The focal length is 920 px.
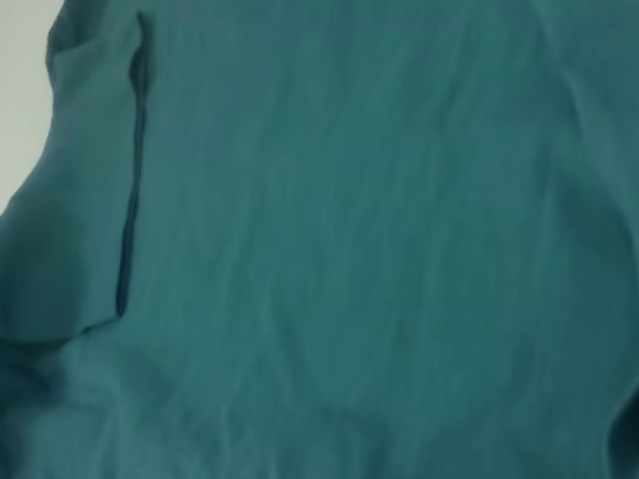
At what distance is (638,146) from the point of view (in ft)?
0.802

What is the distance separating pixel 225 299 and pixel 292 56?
0.109 m

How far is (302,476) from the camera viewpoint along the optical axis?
11.69 inches

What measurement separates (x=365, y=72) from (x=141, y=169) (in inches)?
6.22

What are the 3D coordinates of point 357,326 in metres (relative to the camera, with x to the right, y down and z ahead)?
(0.013, 0.029, 0.305)

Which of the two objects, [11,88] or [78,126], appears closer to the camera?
[78,126]

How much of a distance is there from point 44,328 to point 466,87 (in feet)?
0.860

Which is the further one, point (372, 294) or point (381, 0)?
point (381, 0)

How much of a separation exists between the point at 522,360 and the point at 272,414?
0.104 m

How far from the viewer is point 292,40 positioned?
399 millimetres

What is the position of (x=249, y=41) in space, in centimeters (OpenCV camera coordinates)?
(-3.2, -9.2, 42.8)

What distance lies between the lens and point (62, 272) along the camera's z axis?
47.3cm

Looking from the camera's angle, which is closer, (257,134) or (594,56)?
(594,56)

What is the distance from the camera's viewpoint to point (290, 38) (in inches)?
15.79

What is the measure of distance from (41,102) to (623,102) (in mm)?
475

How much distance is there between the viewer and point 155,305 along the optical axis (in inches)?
16.03

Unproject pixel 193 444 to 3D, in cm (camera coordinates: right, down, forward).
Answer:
(-4.7, 7.8, 34.6)

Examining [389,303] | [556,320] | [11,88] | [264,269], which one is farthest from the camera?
[11,88]

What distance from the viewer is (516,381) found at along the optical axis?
0.249 meters

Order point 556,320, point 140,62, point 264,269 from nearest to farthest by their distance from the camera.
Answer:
point 556,320, point 264,269, point 140,62

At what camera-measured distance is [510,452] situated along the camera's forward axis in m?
0.243

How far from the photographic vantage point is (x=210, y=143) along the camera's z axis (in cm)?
42.3
